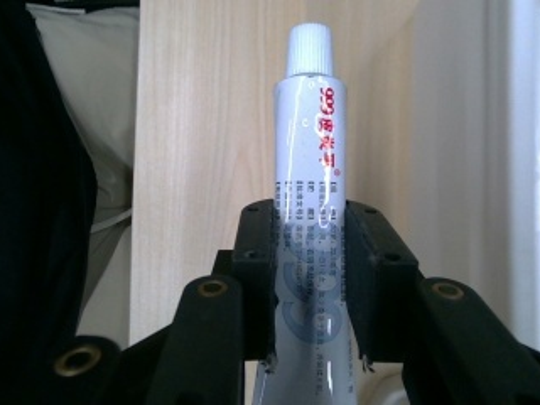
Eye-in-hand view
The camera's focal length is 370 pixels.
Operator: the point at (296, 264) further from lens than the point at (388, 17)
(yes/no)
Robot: No
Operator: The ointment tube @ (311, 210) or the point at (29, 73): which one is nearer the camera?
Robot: The ointment tube @ (311, 210) is closer.
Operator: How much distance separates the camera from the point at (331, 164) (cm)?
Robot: I'd estimate 9.7cm.
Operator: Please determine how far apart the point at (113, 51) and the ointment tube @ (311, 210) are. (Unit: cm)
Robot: About 29.8cm.
